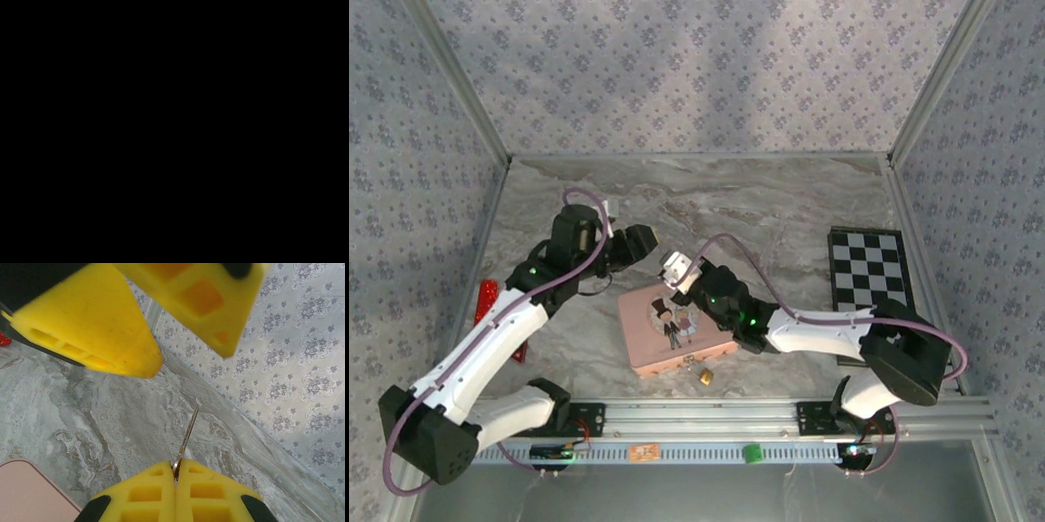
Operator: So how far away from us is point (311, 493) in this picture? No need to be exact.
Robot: 429 mm
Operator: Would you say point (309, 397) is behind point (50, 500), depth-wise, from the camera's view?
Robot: Yes
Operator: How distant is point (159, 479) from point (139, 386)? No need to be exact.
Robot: 425 mm
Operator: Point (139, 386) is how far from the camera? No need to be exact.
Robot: 490 mm
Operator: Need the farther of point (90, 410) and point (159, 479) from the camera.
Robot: Point (90, 410)
